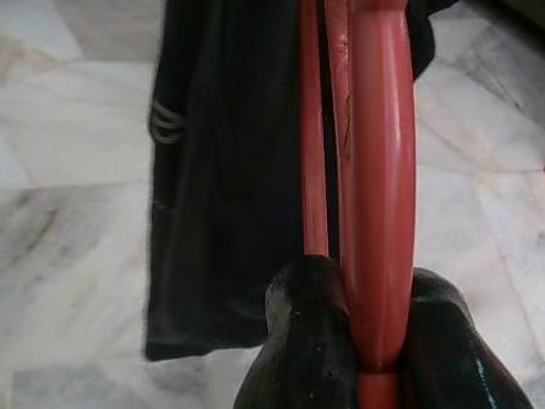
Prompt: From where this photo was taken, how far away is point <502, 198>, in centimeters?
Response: 107.3 centimeters.

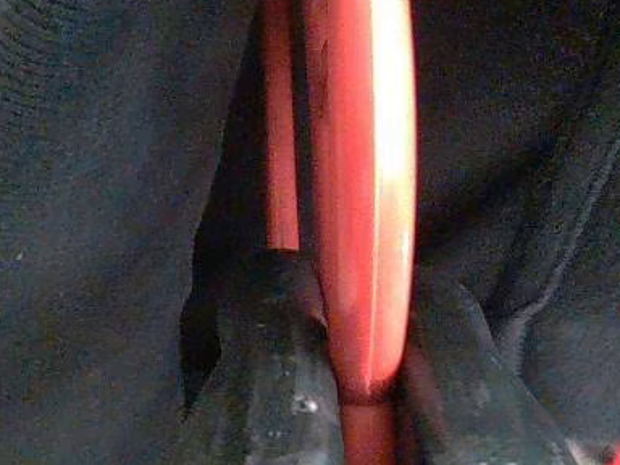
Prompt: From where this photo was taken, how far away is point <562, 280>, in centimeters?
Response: 11.2 centimeters.

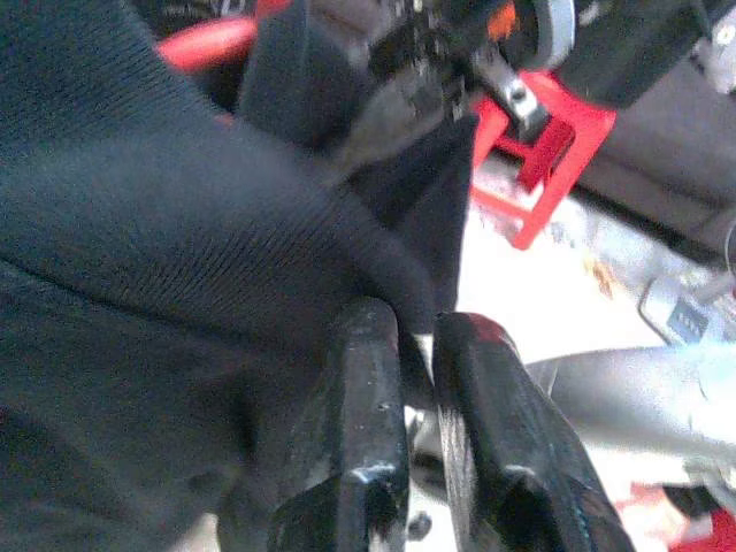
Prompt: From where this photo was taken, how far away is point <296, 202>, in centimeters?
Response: 8.8 centimeters.

